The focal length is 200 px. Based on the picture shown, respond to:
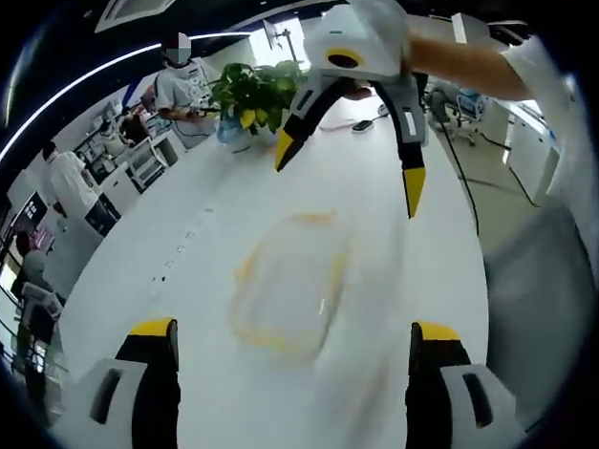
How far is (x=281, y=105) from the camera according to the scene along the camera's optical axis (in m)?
0.551

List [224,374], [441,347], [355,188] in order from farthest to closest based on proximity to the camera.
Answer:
1. [355,188]
2. [224,374]
3. [441,347]

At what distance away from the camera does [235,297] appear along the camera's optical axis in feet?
0.961

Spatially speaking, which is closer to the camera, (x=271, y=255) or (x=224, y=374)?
(x=224, y=374)

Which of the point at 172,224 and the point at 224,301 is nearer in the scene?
the point at 224,301

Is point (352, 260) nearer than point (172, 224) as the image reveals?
Yes

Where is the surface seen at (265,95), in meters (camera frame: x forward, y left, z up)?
(0.509, 0.101, 0.388)

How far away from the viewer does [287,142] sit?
0.681 feet

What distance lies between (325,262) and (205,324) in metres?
0.216

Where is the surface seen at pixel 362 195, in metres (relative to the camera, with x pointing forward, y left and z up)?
(0.400, -0.130, 0.060)

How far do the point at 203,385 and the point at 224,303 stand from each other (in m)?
0.140

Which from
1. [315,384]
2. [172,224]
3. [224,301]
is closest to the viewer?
[315,384]

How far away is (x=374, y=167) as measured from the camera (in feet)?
1.523

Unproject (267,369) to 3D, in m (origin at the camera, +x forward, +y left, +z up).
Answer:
(0.207, 0.041, -0.184)

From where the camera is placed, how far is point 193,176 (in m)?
0.677

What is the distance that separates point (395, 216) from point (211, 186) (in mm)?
512

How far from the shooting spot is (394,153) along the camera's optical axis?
1.641 feet

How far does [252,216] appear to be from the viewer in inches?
16.70

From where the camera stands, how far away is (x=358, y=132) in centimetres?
63.6

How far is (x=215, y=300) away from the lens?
0.967ft

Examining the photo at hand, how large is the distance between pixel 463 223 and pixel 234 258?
443 millimetres

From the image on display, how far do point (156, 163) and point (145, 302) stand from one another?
277.0 cm

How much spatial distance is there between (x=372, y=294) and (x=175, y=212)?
1.838 ft
